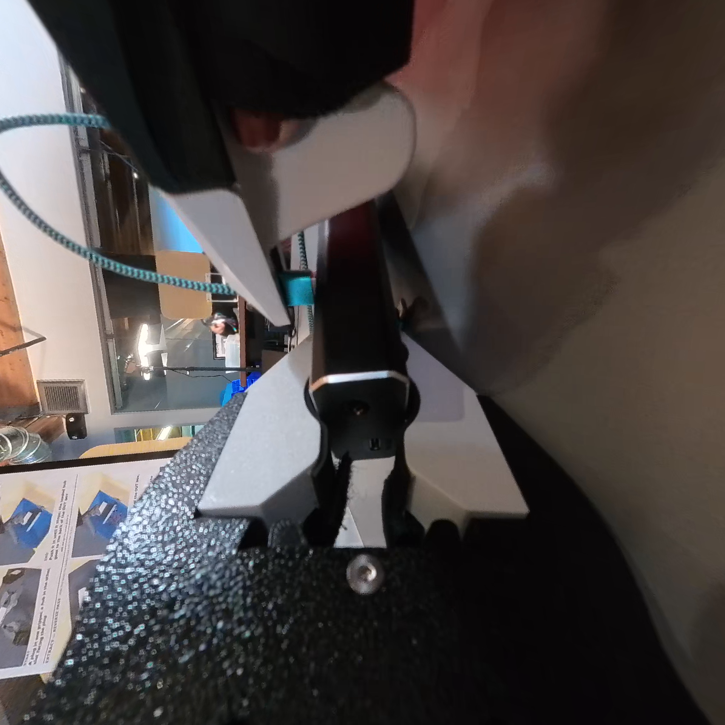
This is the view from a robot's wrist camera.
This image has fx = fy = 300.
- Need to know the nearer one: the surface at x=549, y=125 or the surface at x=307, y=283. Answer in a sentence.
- The surface at x=549, y=125 is nearer.
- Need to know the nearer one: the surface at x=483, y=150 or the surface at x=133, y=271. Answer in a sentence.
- The surface at x=483, y=150 is nearer.
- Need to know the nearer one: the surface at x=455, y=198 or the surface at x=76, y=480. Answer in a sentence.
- The surface at x=455, y=198 is nearer.
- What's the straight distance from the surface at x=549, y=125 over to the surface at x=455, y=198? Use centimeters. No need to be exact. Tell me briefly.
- 4 cm or so.
